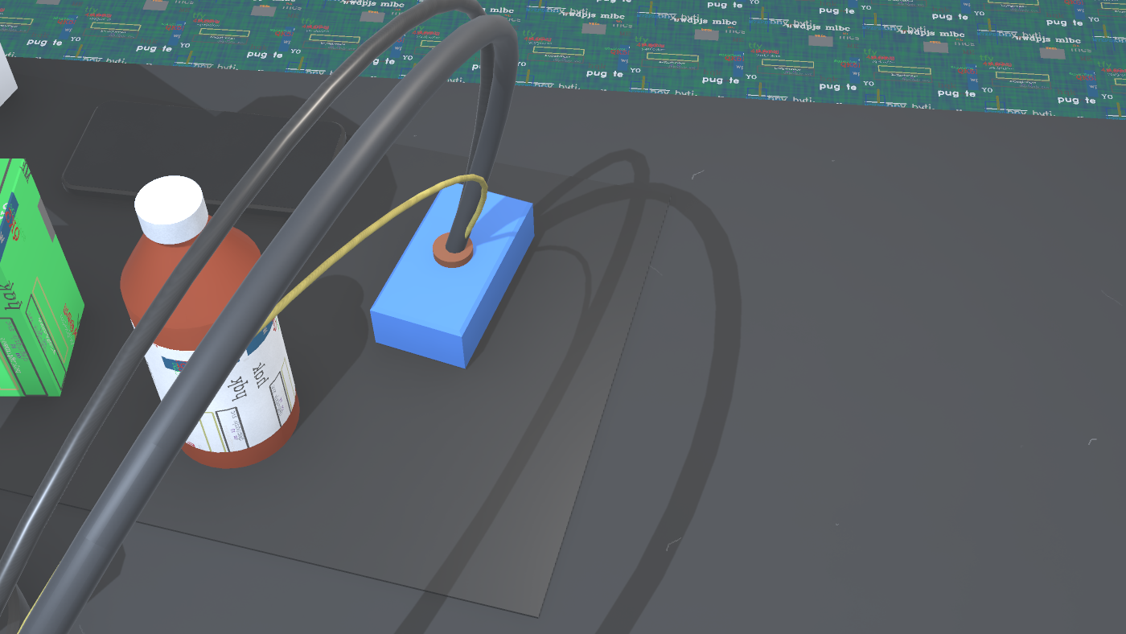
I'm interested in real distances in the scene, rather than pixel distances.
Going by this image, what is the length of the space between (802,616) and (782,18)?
177.5 cm

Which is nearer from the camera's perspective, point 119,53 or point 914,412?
point 914,412

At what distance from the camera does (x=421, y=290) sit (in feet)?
2.71

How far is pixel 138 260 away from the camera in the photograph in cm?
70.4

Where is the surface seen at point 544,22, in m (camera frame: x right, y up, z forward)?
(-0.028, 0.457, 2.393)

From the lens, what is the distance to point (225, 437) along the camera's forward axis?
77.2cm

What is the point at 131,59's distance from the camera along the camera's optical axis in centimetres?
235.7

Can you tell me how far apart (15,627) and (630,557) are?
290 millimetres

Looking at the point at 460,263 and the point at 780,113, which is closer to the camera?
the point at 460,263

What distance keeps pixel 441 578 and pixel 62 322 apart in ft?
0.84

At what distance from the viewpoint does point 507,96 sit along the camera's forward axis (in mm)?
727

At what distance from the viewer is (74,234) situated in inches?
35.39

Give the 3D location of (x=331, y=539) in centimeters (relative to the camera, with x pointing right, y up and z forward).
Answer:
(-11.5, -11.1, 76.7)

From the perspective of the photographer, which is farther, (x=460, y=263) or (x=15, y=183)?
(x=460, y=263)

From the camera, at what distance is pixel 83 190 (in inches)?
35.91

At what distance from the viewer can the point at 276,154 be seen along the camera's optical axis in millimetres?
527

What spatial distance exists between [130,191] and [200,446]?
7.96 inches

